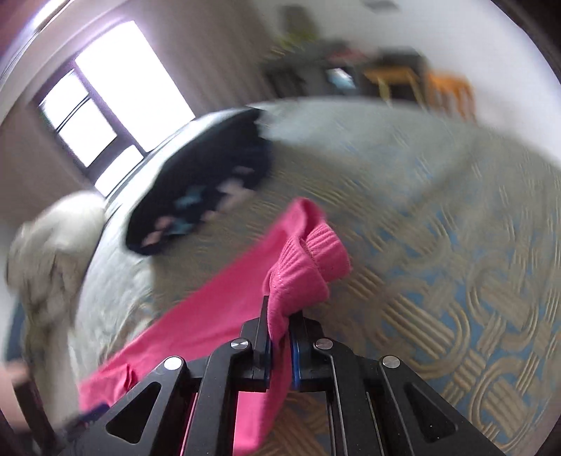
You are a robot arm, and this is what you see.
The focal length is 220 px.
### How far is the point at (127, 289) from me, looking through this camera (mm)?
around 322 mm

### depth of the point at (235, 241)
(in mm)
around 250 mm

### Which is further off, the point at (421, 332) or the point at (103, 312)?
the point at (103, 312)

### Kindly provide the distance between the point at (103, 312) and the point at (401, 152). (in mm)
around 604 mm

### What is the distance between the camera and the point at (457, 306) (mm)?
around 108 mm

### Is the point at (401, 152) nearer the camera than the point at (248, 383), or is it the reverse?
the point at (248, 383)

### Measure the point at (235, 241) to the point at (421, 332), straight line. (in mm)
around 211 mm

